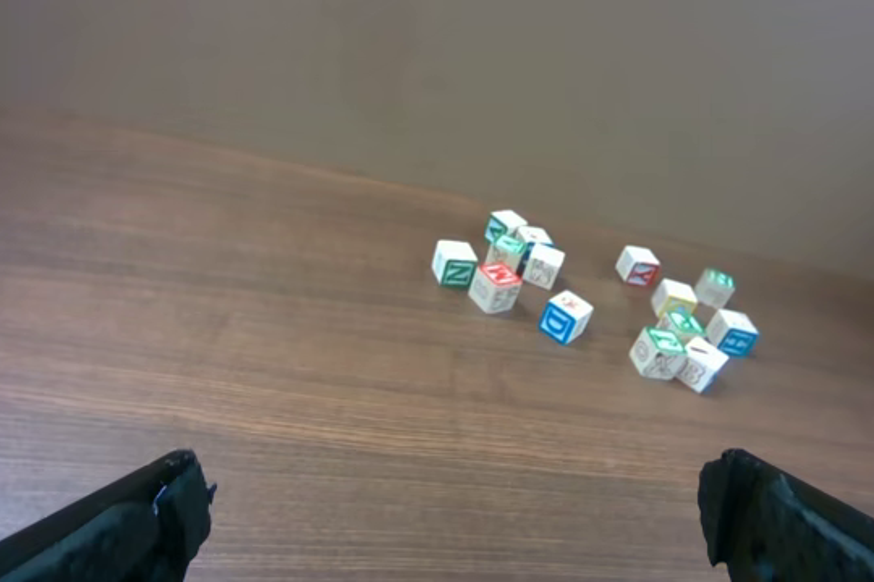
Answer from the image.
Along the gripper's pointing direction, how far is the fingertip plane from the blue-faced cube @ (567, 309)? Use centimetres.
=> around 30.9 centimetres
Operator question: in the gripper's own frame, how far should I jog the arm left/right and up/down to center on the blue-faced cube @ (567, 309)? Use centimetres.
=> 8.5 centimetres to the right, then 13.0 centimetres down
